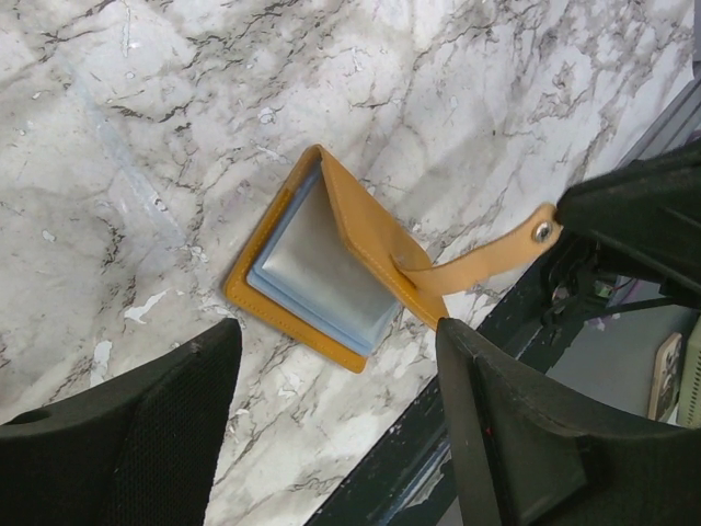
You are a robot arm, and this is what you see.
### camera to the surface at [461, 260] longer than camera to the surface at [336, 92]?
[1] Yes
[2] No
2

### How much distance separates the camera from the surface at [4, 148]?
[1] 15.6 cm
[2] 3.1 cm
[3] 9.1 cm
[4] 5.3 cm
1

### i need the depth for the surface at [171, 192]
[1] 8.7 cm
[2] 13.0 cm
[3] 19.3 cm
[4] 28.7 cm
3

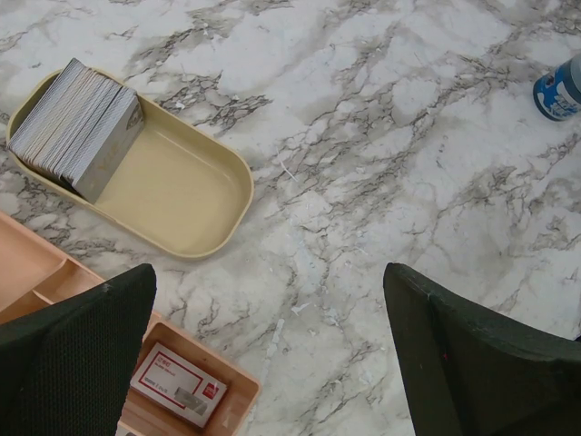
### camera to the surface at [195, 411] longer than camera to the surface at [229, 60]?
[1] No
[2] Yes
1

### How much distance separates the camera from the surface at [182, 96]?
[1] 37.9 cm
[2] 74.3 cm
1

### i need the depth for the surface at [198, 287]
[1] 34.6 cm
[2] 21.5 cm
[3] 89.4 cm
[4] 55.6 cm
1

